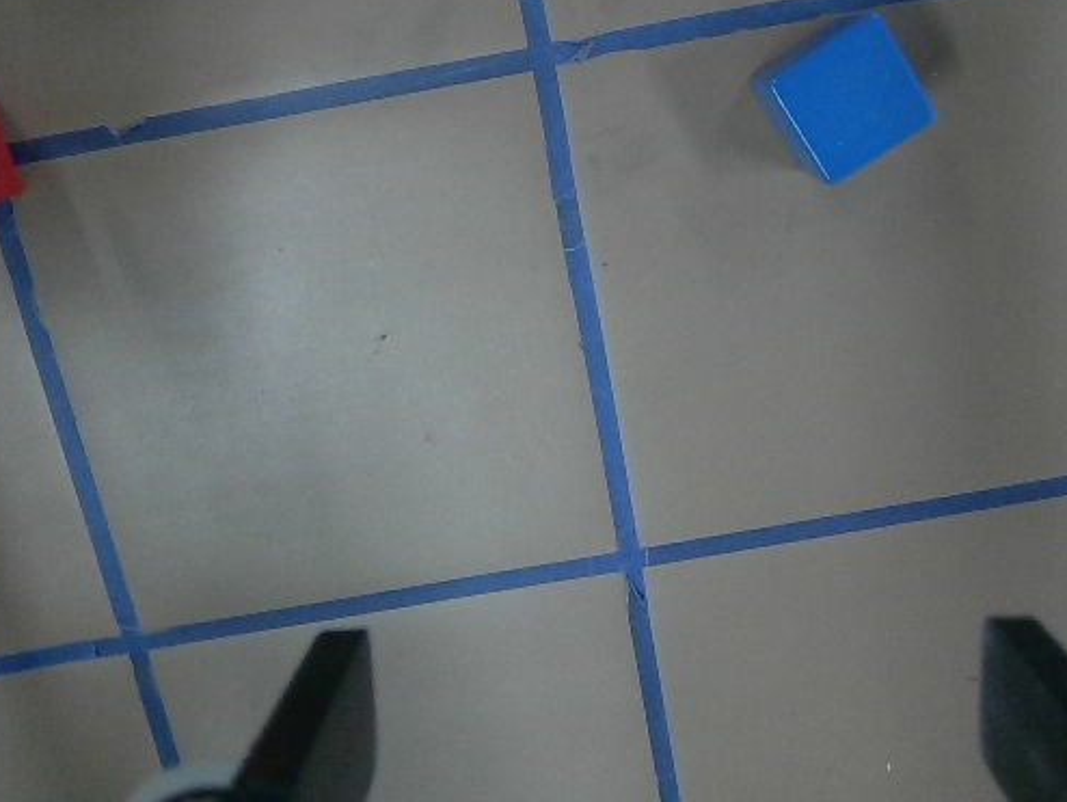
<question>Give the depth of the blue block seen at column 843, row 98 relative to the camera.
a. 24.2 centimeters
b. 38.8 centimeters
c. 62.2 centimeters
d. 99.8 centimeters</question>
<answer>b.</answer>
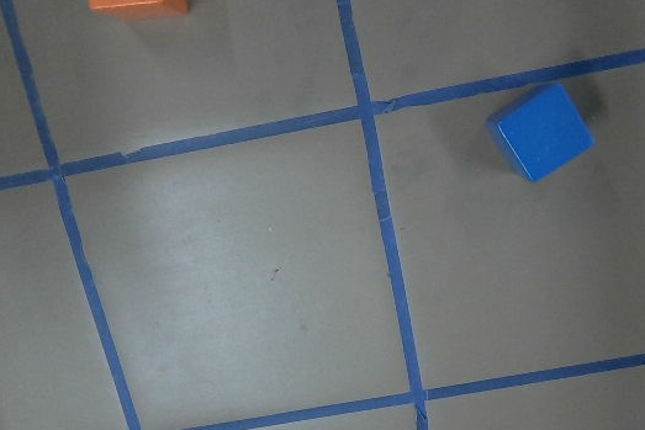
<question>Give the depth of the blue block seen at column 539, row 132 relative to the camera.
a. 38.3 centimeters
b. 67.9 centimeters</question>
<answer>a.</answer>
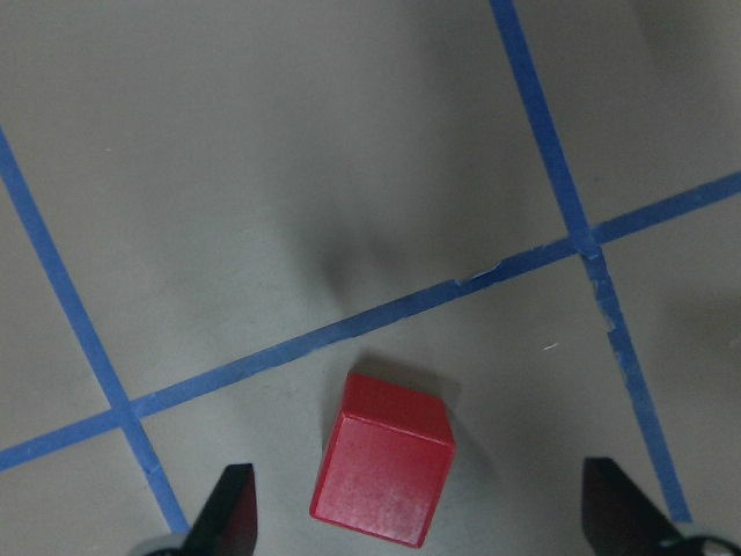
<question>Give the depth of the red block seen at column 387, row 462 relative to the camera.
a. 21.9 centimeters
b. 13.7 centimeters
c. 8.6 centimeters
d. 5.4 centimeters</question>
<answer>a.</answer>
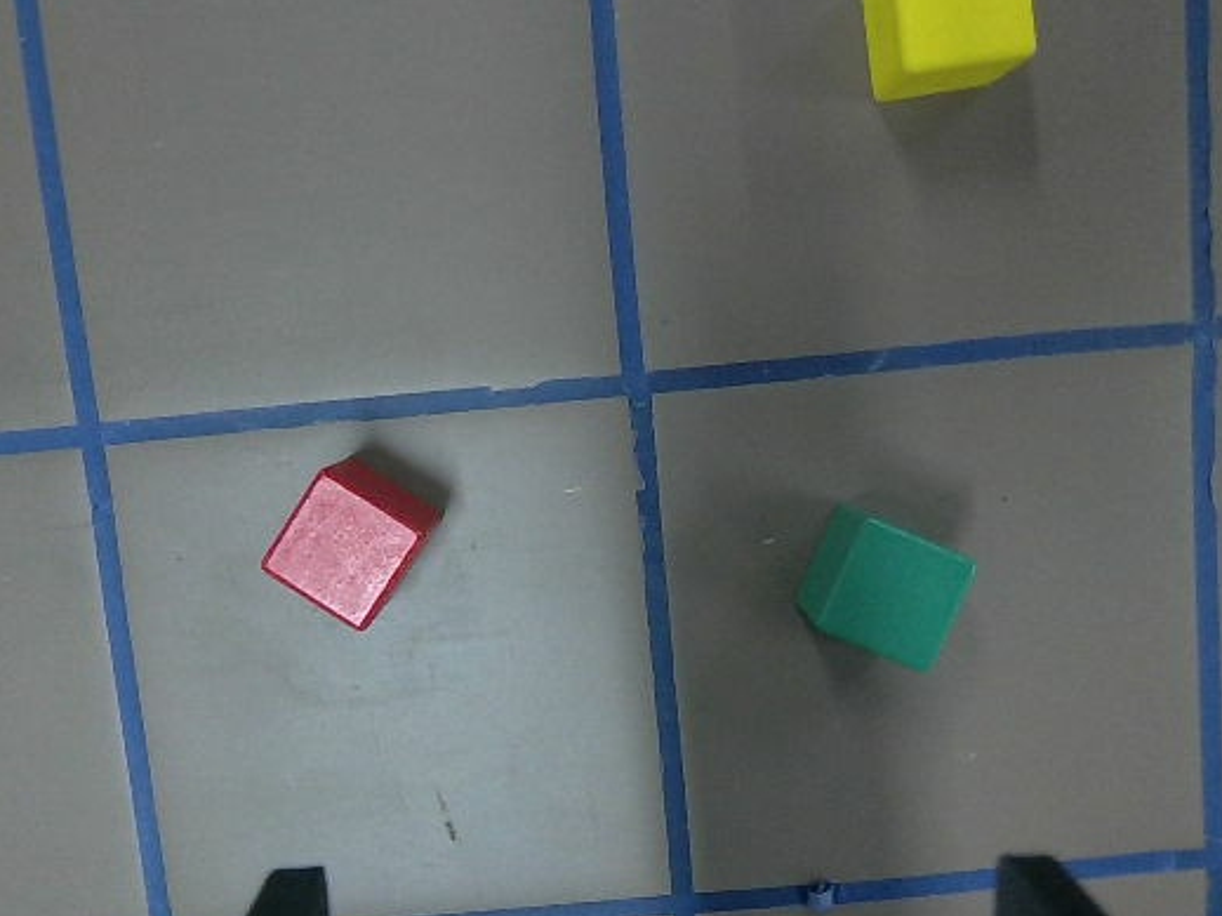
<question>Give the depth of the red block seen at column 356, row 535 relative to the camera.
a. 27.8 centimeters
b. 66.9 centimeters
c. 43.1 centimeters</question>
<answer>c.</answer>
